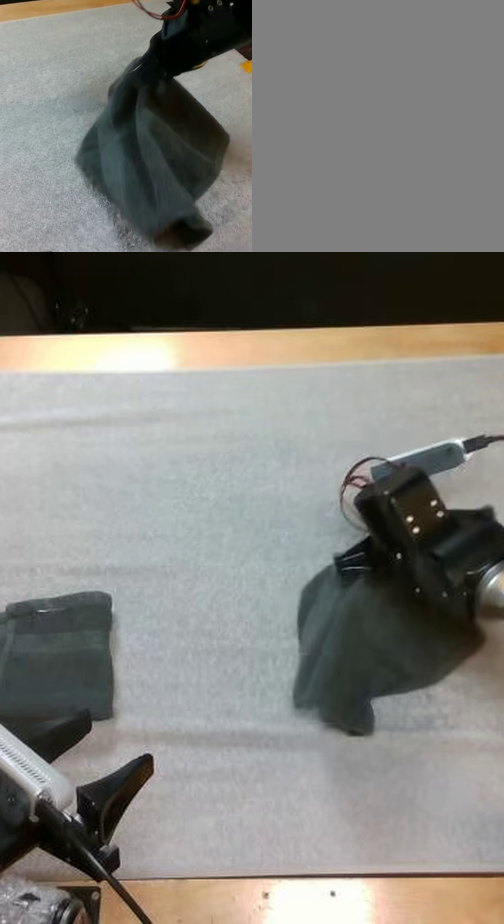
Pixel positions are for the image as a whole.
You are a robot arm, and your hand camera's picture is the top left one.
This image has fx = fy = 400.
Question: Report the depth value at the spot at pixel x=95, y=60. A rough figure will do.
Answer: 0.70 m.

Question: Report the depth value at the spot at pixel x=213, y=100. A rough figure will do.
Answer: 0.63 m.

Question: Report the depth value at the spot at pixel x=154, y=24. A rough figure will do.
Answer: 0.85 m.

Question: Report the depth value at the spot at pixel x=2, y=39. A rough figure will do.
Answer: 0.67 m.

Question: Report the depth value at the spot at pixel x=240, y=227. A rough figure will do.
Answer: 0.48 m.

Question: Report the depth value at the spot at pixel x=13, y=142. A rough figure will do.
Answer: 0.53 m.

